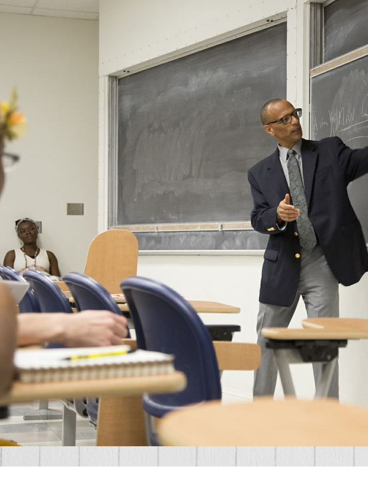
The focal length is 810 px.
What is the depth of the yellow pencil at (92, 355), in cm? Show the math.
Edge pixels: (64, 358), (130, 351)
Actual span across the view ≈ 10.8 cm
Apparent span = √((130 − 64)² + (358 − 351)²) = 66 px
Distance from the camera = focal length × actual span / apparent span = 810 × 10.8 / 66 = 132.5 cm
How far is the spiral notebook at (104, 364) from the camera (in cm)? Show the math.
Edge pixels: (15, 366), (173, 361)
Actual span across the view ≈ 23.6 cm
Apparent span = √((173 − 15)² + (366 − 361)²) = 158 px
Distance from the camera = focal length × actual span / apparent span = 810 × 23.6 / 158 = 121.0 cm
